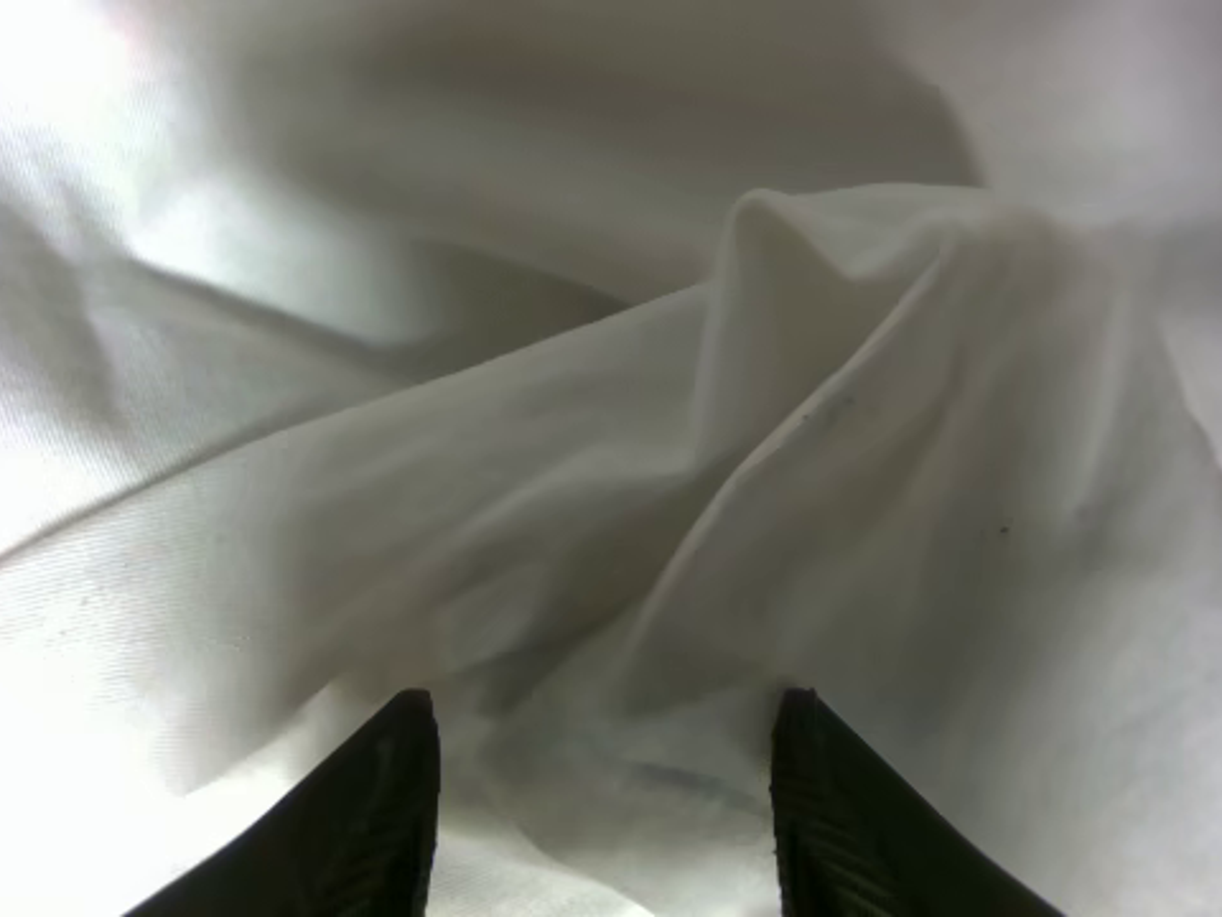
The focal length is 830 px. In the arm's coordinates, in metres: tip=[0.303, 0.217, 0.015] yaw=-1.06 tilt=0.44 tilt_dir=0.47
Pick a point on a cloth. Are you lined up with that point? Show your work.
Cloth: at (456, 347)
Spot straight below the gripper: (603, 734)
Error right in the image: about -0.021 m
Error up in the image: about 0.049 m
Image right, in the arm's axes = (cos(yaw), sin(yaw)) = (cos(-1.06), sin(-1.06)) = (0.489, -0.872)
Image up, in the arm's axes = (-sin(yaw), cos(yaw)) = (0.872, 0.489)
Move = error right * image right + error up * image up = -0.021 * (0.489, -0.872) + 0.049 * (0.872, 0.489) = (0.032, 0.042) m
Goal = tip + move = (0.303, 0.217) + (0.032, 0.042) = (0.335, 0.259) m
Distance to move = sqrt(0.032^2 + 0.042^2) = 0.053 m
Lined up (within 0.02 m)? 0.053 >= 0.02, so no
